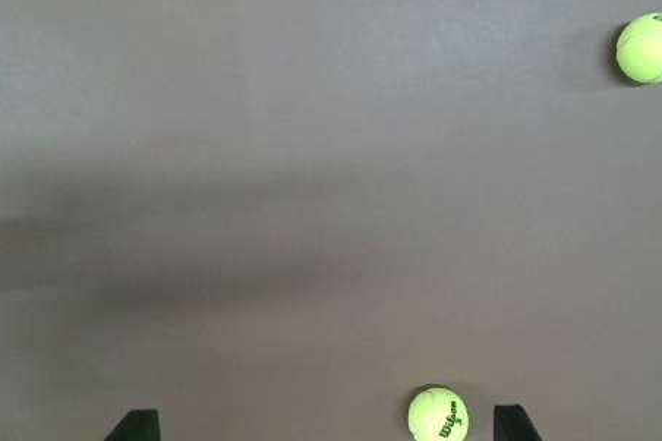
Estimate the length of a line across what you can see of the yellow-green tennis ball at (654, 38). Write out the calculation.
Actual span: about 6.5 cm
Endpoints: (654, 13), (654, 82)
Span in the image = 82 - 13 = 69 px
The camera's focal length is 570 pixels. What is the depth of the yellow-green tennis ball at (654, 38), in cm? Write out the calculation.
Depth = focal length * actual span / span in the image = 570 * 6.5 / 69 = 53.7 cm
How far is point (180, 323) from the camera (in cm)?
66.3
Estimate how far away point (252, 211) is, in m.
0.633
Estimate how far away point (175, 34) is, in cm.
59.4
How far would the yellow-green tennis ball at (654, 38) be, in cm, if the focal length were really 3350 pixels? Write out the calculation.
Depth = focal length * actual span / span in the image = 3350 * 6.5 / 69 = 315.6 cm
